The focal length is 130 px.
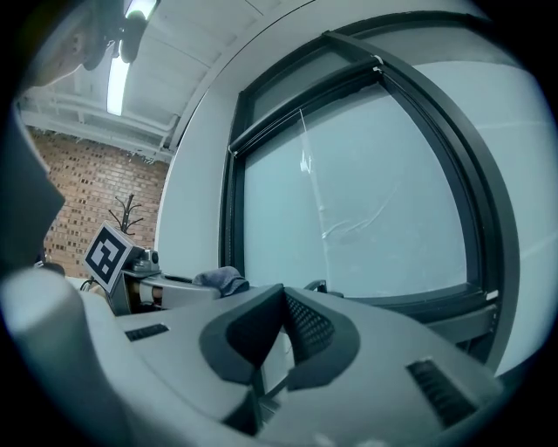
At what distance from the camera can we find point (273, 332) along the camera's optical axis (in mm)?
85

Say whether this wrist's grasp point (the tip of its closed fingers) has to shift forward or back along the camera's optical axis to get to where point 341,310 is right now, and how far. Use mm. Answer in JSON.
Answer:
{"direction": "back", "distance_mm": 45}

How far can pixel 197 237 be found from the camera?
1.695ft

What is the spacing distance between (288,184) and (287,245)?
23.0 cm

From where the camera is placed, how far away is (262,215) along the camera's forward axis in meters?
0.553

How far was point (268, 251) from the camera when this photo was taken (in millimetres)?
501

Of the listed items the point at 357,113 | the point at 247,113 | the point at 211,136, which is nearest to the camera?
the point at 357,113

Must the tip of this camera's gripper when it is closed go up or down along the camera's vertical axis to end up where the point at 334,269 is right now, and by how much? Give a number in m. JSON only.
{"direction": "down", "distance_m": 0.082}

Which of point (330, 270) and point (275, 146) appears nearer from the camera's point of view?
point (330, 270)

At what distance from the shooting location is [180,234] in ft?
1.505

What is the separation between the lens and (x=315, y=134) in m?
0.447

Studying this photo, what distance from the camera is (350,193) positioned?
34.7 cm

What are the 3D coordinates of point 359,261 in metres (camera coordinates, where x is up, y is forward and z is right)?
(-0.105, 0.305, 0.208)

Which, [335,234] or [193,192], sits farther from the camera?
[193,192]

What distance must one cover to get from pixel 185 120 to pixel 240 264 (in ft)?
6.598

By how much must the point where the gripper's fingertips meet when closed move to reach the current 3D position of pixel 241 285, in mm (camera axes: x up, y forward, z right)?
(-37, 65, -48)

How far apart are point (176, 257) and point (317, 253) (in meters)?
0.522

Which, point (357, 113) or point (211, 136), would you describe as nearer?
point (357, 113)

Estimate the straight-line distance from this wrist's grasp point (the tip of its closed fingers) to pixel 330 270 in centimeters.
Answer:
29.9

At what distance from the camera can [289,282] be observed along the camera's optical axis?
0.424 metres

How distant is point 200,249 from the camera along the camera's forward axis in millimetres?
512

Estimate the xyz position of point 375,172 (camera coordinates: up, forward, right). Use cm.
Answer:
(13.6, 30.7, 26.6)

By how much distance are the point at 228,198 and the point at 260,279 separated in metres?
0.398

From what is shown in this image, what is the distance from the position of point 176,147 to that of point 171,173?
1.858 meters

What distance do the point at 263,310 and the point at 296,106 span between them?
63.8 centimetres

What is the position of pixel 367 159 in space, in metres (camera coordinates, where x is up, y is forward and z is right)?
(0.182, 0.323, 0.257)

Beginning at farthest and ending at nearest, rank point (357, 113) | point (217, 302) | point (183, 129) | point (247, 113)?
point (183, 129) > point (247, 113) > point (357, 113) > point (217, 302)
